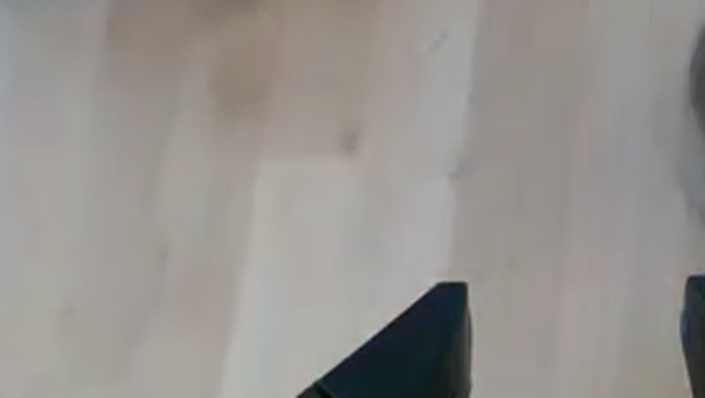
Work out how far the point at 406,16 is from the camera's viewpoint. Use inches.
14in
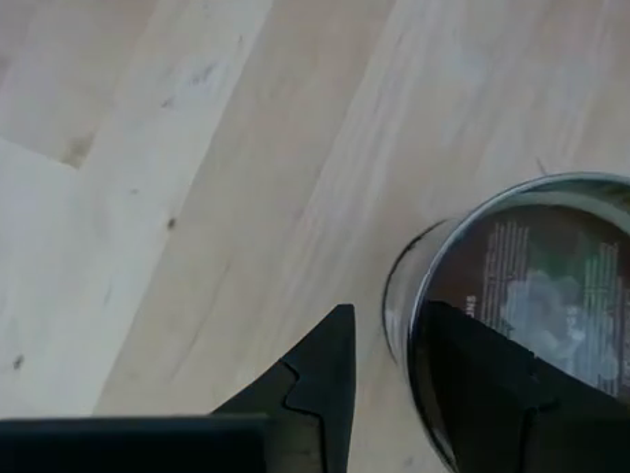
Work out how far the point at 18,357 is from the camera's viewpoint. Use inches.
7in
